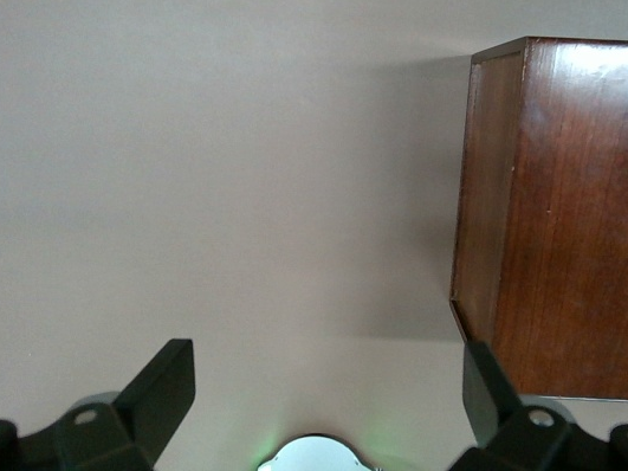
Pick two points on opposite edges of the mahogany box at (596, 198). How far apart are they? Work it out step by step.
True size ≈ 33.6 cm
Edge pixels: (588, 395), (604, 42)
Size in pixels = √((604 − 588)² + (395 − 42)²) = 353 px
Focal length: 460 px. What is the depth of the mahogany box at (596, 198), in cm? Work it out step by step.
Distance = focal length × true size / size in pixels = 460 × 33.6 / 353 = 43.8 cm
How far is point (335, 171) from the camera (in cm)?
62.7
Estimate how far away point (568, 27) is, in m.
0.581
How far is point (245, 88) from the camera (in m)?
0.608
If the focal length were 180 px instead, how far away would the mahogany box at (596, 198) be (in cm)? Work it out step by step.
Distance = focal length × true size / size in pixels = 180 × 33.6 / 353 = 17.1 cm
